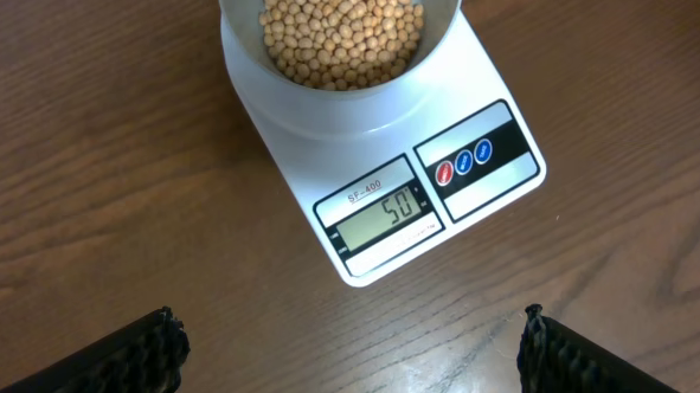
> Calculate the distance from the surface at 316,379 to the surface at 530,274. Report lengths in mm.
160 millimeters
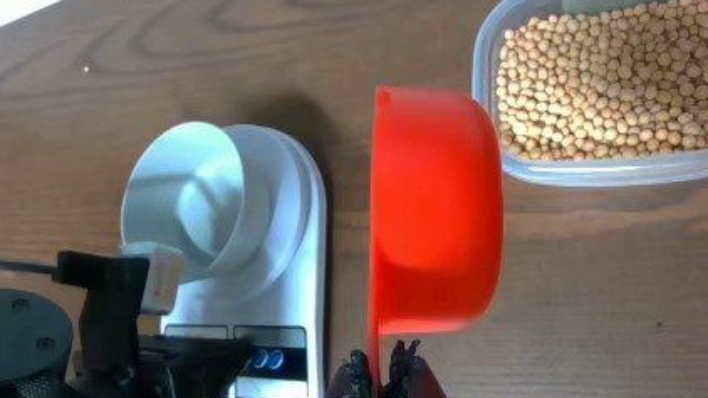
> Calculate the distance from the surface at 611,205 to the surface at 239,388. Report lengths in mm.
294 millimeters
